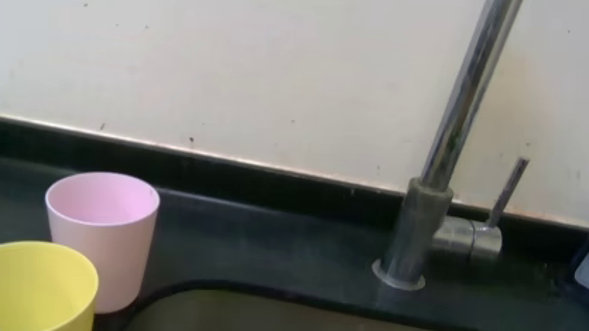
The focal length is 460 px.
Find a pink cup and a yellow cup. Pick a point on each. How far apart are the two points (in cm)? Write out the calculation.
Pink cup: pixel (102, 202), depth: about 35.1 cm
Yellow cup: pixel (20, 286), depth: about 26.3 cm
Gap in the image plane: about 5.2 cm
Depth gap = 35.1 - 26.3 = 8.8 cm
Straight-line distance = sqrt(gap in the image plane^2 + depth gap^2) = sqrt(5.2^2 + 8.8^2) = 10.2 cm
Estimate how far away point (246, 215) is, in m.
0.487
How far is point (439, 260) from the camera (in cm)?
45.6
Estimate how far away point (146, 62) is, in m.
0.474
